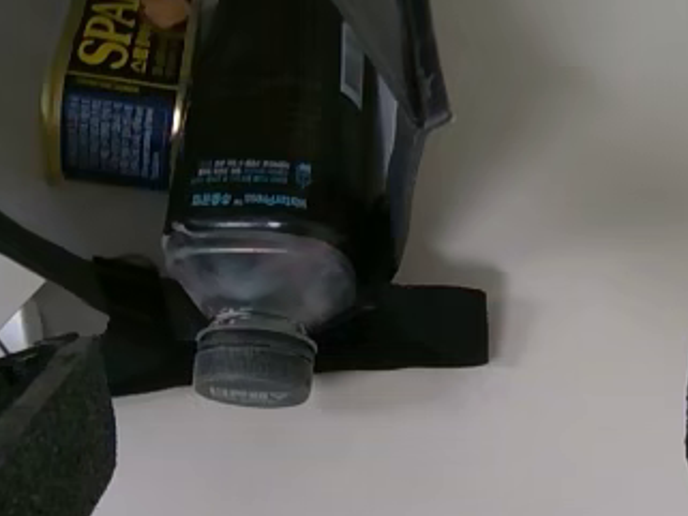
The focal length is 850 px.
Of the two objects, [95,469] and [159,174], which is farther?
[159,174]

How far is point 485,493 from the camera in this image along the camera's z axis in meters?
0.29

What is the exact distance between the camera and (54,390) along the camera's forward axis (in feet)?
0.34

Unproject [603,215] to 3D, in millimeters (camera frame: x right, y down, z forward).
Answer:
(97, -16, 307)

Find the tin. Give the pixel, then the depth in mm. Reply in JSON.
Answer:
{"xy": [118, 80], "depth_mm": 331}

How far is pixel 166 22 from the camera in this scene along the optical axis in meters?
0.36

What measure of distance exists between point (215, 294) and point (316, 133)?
0.07 m

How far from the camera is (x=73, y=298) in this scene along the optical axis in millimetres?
394

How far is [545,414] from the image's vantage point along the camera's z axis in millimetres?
289

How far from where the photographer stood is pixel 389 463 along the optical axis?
0.31 meters

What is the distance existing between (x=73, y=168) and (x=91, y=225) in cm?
2.4

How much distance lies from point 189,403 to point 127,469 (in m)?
0.04

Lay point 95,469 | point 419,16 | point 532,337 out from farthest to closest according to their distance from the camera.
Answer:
point 532,337 → point 419,16 → point 95,469

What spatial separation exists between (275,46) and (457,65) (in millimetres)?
83

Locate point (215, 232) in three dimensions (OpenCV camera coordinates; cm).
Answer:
(-4.2, -0.8, 28.8)

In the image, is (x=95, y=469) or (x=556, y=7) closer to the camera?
(x=95, y=469)

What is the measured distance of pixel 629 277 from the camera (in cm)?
29.5

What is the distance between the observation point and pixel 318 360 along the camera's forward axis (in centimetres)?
32.4
